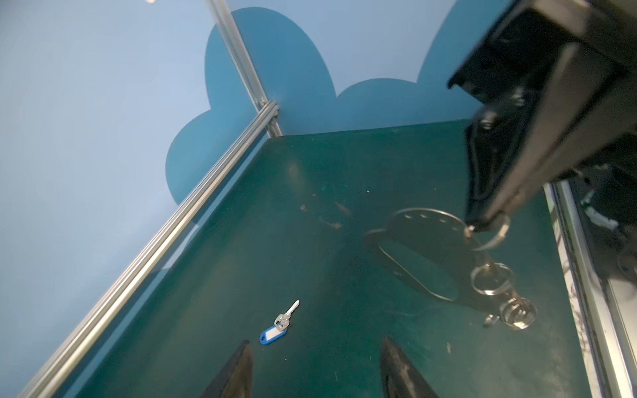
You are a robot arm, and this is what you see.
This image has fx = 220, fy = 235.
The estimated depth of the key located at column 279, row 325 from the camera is 14.4 inches.
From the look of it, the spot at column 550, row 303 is 11.1 inches from the camera.
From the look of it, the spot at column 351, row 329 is 13.1 inches from the camera.
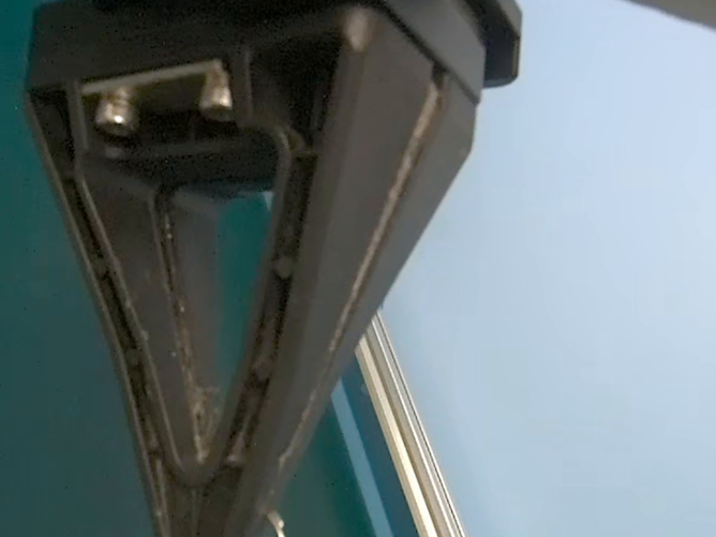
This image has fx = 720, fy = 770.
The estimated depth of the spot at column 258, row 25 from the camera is 4.1 inches.
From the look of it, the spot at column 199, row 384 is 4.8 inches from the camera.
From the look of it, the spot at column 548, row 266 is 27.2 inches from the camera.
